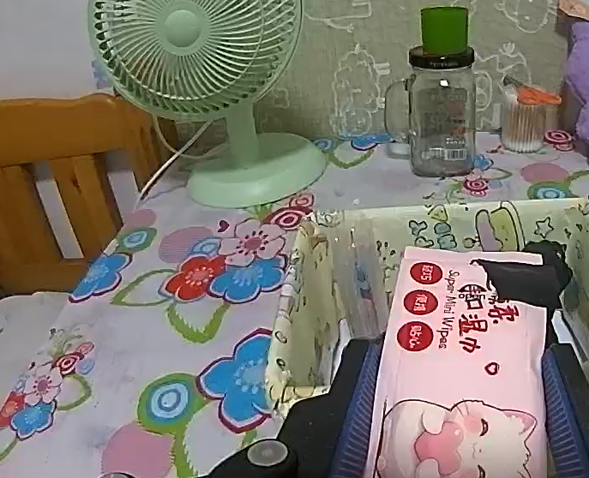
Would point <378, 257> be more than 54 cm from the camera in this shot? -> nope
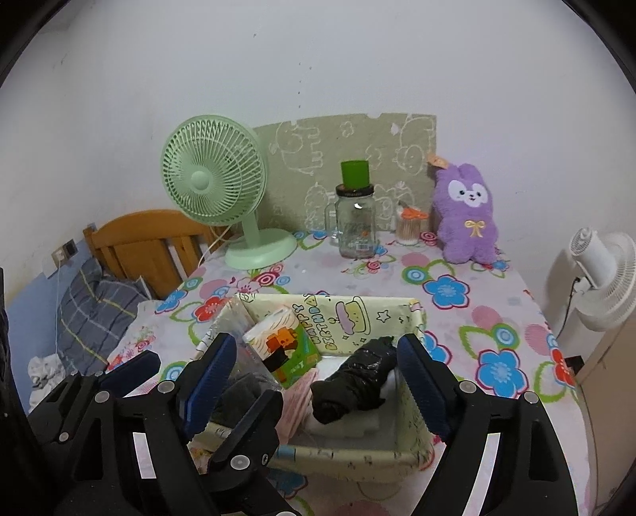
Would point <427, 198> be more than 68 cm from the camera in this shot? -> nope
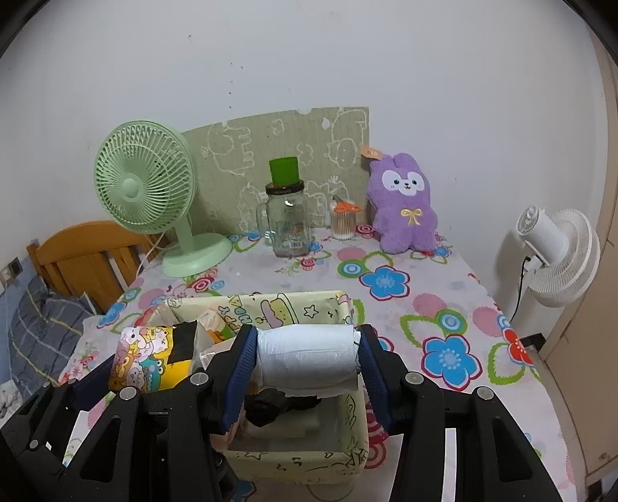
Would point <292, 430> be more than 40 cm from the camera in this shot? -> nope
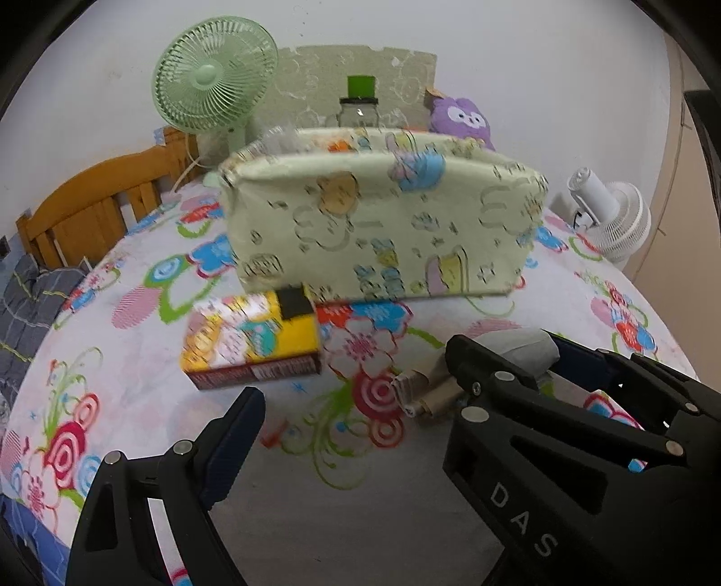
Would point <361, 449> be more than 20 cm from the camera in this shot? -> nope
